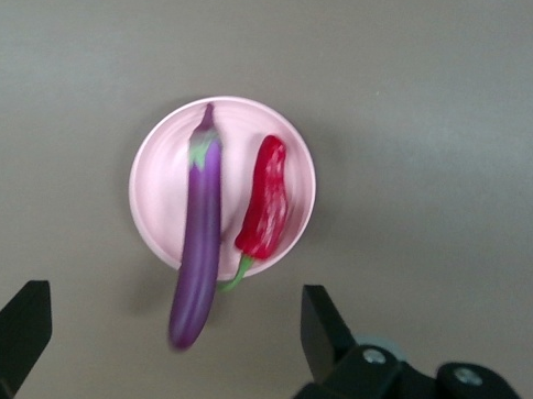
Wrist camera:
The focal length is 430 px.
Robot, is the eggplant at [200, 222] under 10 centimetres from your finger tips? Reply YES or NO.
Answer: NO.
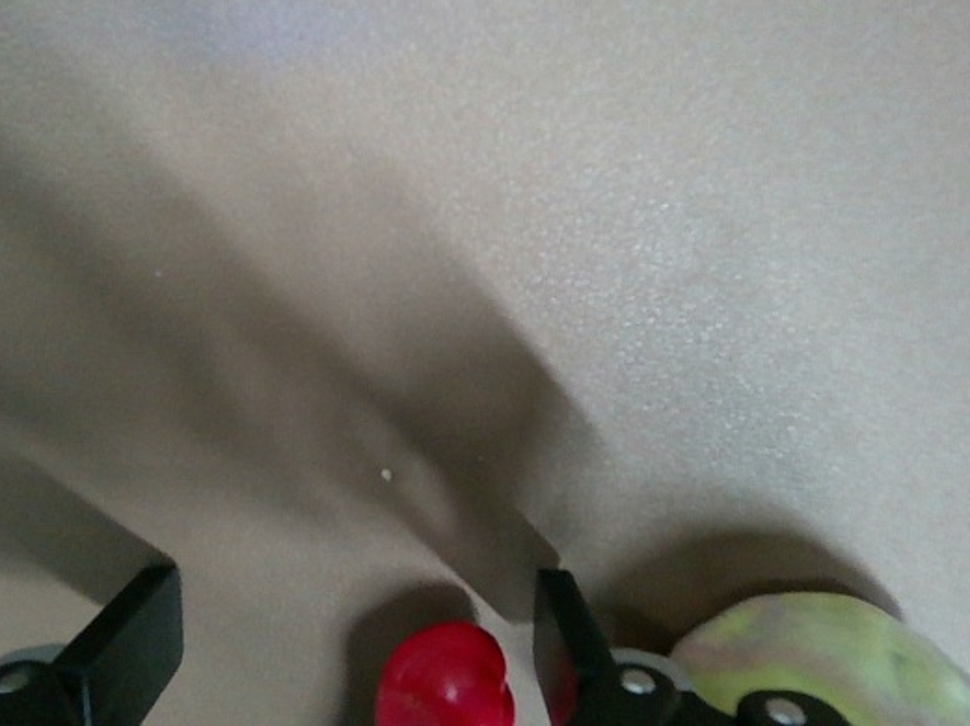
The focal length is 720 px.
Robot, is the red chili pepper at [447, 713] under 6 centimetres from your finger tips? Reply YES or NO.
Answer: YES.
